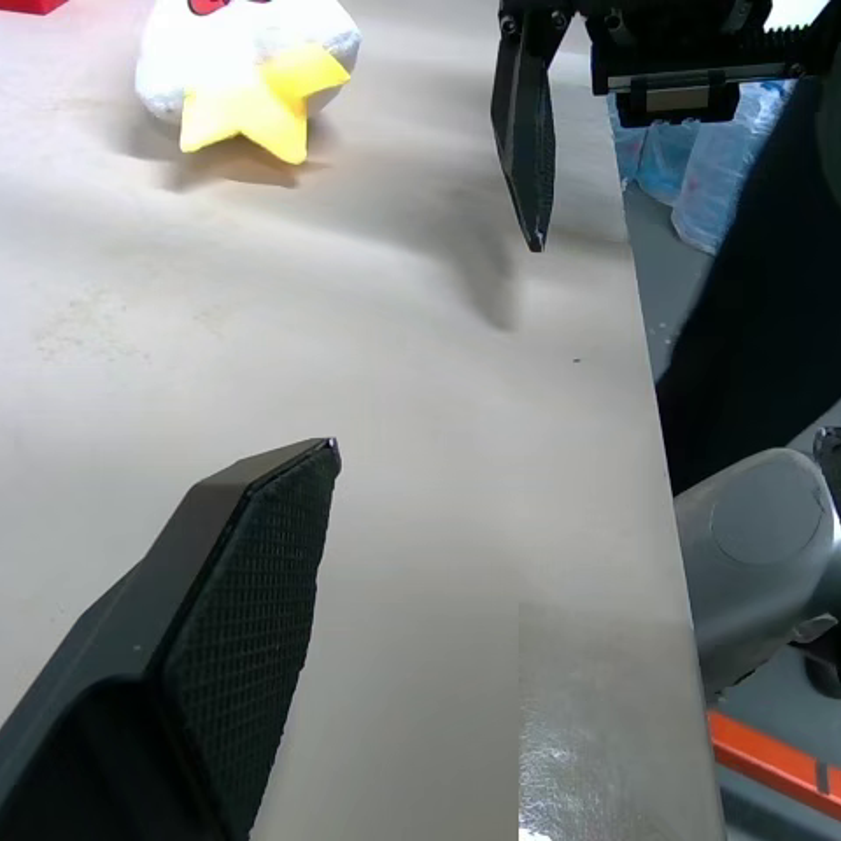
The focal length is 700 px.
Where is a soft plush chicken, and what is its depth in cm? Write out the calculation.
Position in the image: (228, 69)
Edges: (137, 81), (346, 81)
Apparent size = 346 - 137 = 209 px
Physical size: about 6.4 cm
Distance from the camera = focal length * physical size / apparent size = 700 * 6.4 / 209 = 21.4 cm
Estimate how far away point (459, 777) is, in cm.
9.9
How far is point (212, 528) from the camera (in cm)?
6.9
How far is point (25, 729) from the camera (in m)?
0.05
